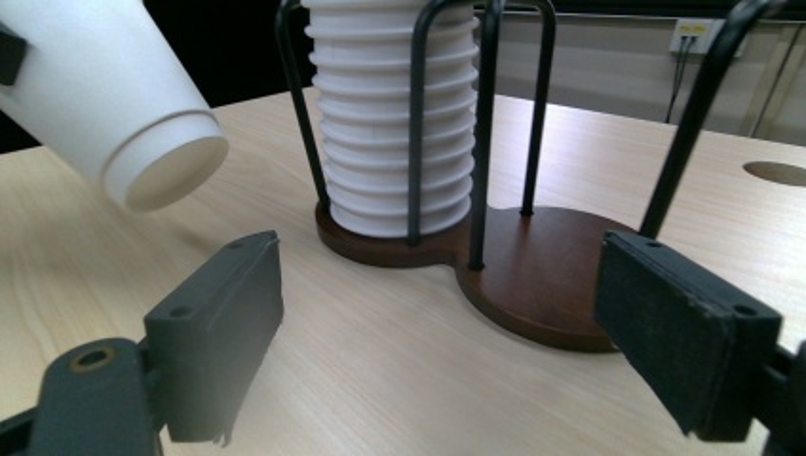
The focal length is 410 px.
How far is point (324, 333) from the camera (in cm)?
18.3
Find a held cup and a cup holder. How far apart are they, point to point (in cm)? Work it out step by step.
Held cup: at (103, 97), depth ≈ 17.7 cm
Cup holder: at (537, 276), depth ≈ 19.6 cm
Difference across the image ≈ 20.9 cm
Depth difference = 19.6 - 17.7 = 1.9 cm
Total distance = sqrt(difference across the image^2 + depth difference^2) = sqrt(20.9^2 + 1.9^2) = 21.0 cm
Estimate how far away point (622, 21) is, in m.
1.25
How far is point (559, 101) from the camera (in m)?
1.49
